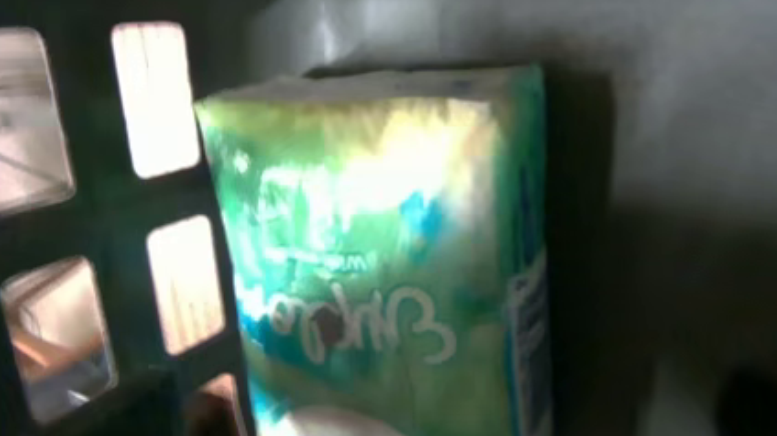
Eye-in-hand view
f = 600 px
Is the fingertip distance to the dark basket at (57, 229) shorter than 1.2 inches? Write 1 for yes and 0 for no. 0
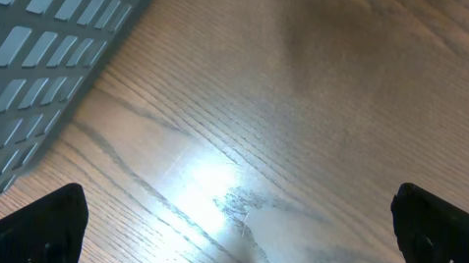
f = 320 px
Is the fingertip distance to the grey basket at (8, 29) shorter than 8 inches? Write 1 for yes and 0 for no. 1
